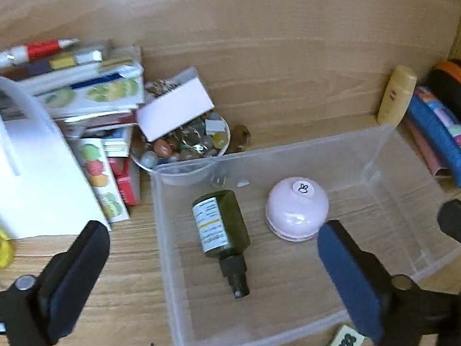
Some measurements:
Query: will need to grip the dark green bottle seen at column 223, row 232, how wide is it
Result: The width of the dark green bottle seen at column 223, row 232 is 4.0 cm.
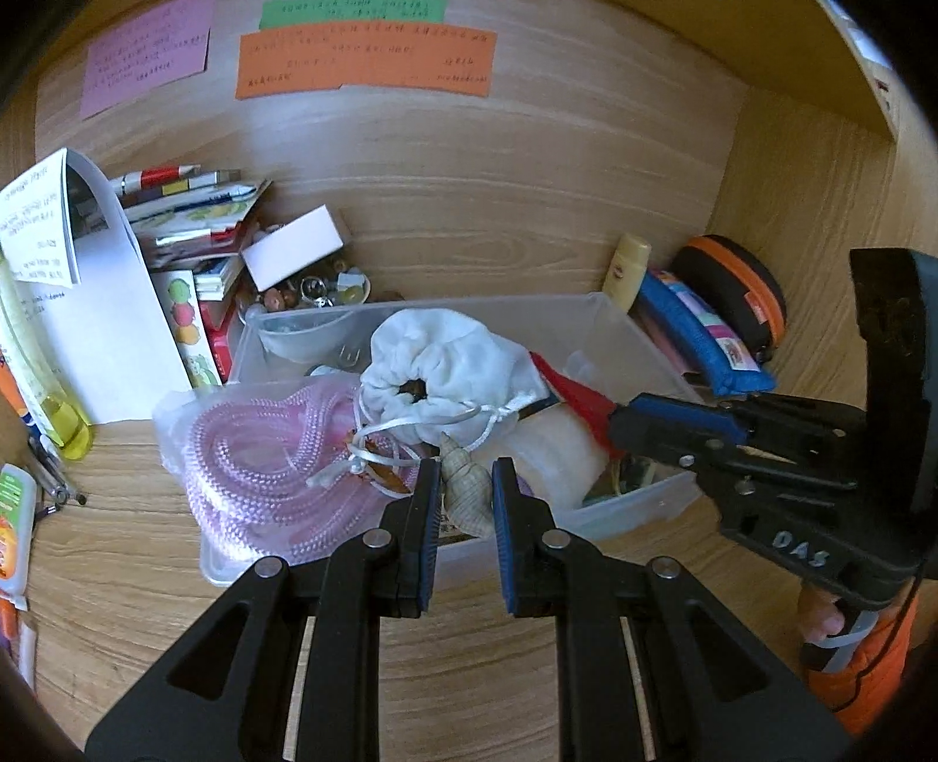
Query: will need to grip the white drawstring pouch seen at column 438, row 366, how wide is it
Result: The width of the white drawstring pouch seen at column 438, row 366 is 6.9 cm.
